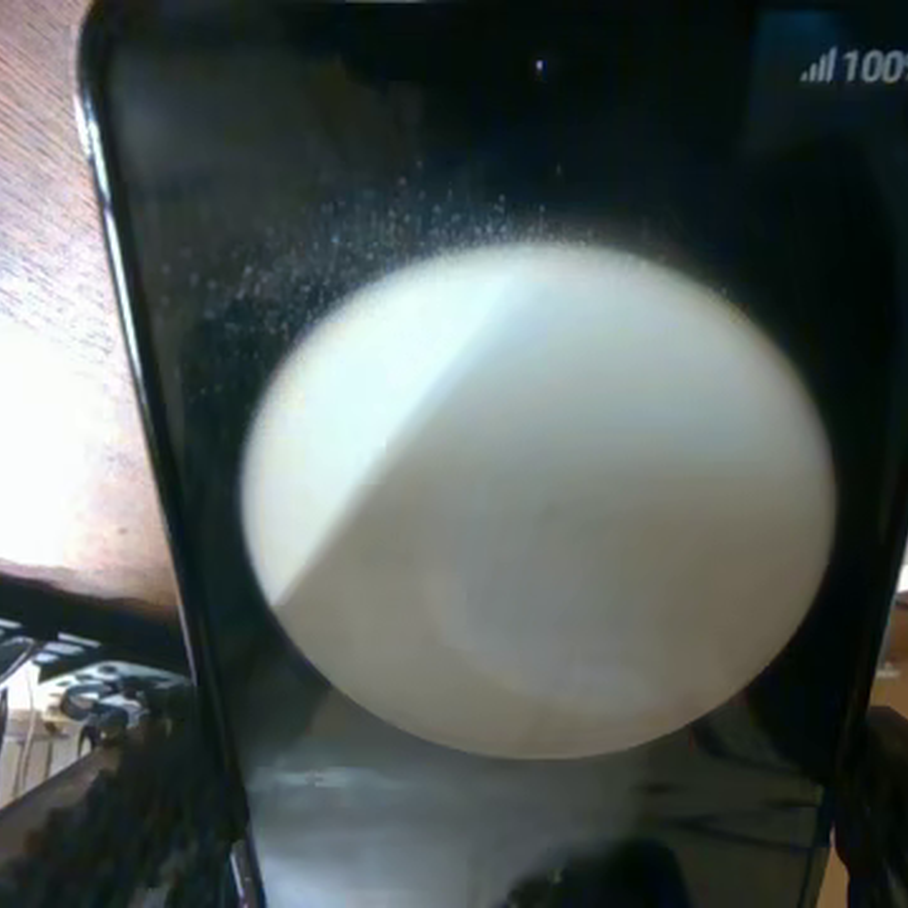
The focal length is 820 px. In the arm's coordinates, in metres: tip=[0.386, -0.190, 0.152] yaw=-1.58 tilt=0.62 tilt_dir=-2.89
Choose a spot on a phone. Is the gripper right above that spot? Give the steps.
Phone: at (331, 139)
Going straight down, the gripper lands at: (540, 745)
Error right in the picture ~ -0.010 m
Error up in the picture ~ 0.057 m
Picture right, in the arm's axes = (cos(yaw), sin(yaw)) = (cos(-1.58), sin(-1.58)) = (-0.009, -1.000)
Picture up, in the arm's axes = (-sin(yaw), cos(yaw)) = (1.000, -0.009)
Move = error right * picture right + error up * picture up = -0.010 * (-0.009, -1.000) + 0.057 * (1.000, -0.009) = (0.057, 0.009) m
New position = tip + move = (0.386, -0.190) + (0.057, 0.009) = (0.443, -0.181) m
Length of the move = sqrt(0.057**2 + 0.009**2) = 0.058 m
Lined up (within 0.02 m)? 0.058 >= 0.02, so no
